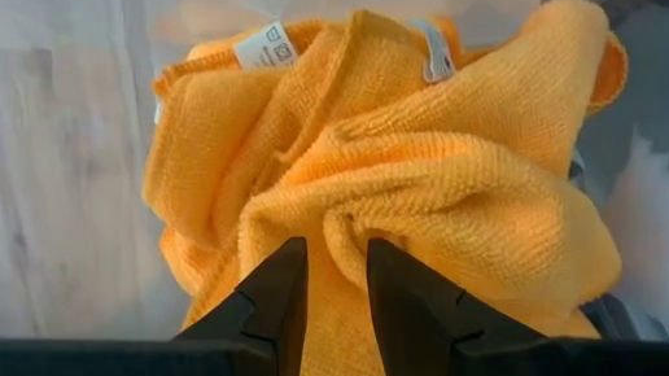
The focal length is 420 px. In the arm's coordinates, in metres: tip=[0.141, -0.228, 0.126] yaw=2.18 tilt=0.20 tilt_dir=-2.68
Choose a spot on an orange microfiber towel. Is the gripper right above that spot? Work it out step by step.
Orange microfiber towel: pixel (328, 151)
Going straight down, the gripper lands at: (342, 259)
Gap right in the picture: about -0.003 m
Gap up in the picture: about 0.028 m
Picture right, in the arm's axes = (cos(yaw), sin(yaw)) = (cos(2.18), sin(2.18)) = (-0.572, 0.820)
Picture up, in the arm's axes = (-sin(yaw), cos(yaw)) = (-0.820, -0.572)
Move = gap right * picture right + gap up * picture up = -0.003 * (-0.572, 0.820) + 0.028 * (-0.820, -0.572) = (-0.021, -0.018) m
Goal = tip + move = (0.141, -0.228) + (-0.021, -0.018) = (0.120, -0.246) m
Length of the move = sqrt((-0.021)^2 + (-0.018)^2) = 0.028 m
Lined up (within 0.02 m)? 0.028 >= 0.02, so no
